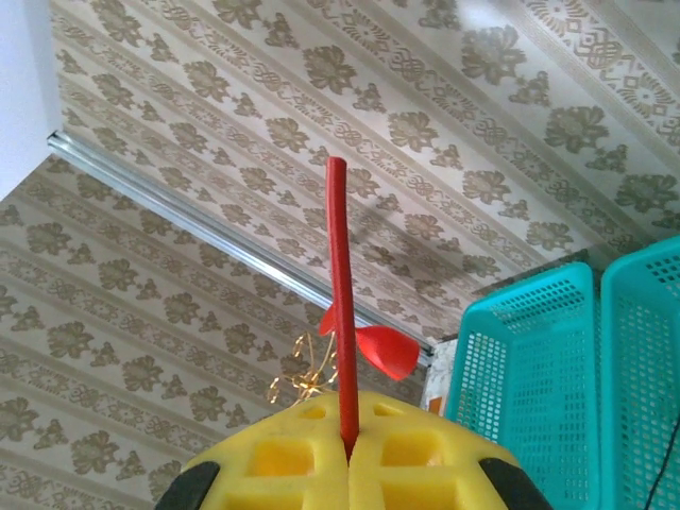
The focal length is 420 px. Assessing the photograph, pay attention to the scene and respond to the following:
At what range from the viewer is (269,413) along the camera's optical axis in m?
0.846

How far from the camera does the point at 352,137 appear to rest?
59.9cm

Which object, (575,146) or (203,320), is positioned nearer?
(575,146)

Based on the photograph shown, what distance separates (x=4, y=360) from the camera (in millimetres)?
671

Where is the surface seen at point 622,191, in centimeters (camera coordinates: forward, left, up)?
(52.6, -35.8, 8.1)

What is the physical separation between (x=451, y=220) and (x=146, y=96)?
0.529m

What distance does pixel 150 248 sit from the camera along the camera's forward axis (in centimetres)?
84.5

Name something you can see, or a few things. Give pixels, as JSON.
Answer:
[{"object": "red cable", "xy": [340, 308]}]

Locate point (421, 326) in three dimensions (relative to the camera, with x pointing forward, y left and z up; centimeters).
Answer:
(100.4, -18.9, -17.4)

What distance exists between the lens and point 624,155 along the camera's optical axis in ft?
1.598

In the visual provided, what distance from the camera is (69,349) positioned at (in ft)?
2.360

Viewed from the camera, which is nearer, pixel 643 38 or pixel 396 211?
pixel 643 38

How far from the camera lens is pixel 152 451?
72.6cm

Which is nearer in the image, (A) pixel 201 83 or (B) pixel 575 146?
(B) pixel 575 146

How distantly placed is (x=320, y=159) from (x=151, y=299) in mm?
445

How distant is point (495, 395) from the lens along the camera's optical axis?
2.394 feet

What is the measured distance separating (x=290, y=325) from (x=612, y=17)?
766 mm

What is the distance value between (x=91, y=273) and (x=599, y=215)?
860mm
